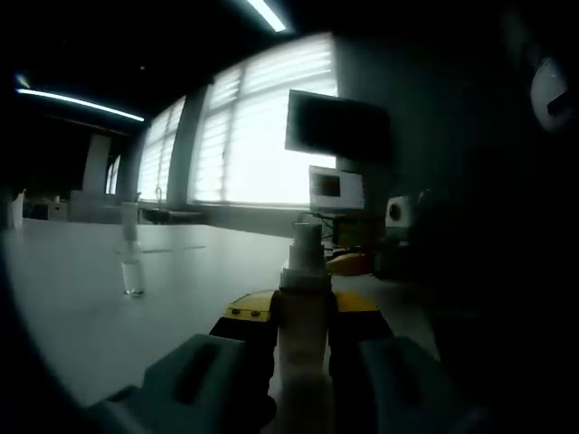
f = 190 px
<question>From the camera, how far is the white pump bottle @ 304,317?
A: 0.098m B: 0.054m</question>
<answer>A: 0.098m</answer>
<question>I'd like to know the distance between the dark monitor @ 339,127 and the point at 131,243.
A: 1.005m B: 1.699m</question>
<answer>A: 1.005m</answer>
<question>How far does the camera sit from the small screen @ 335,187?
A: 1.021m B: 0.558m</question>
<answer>A: 1.021m</answer>
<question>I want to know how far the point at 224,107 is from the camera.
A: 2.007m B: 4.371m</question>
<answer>A: 2.007m</answer>
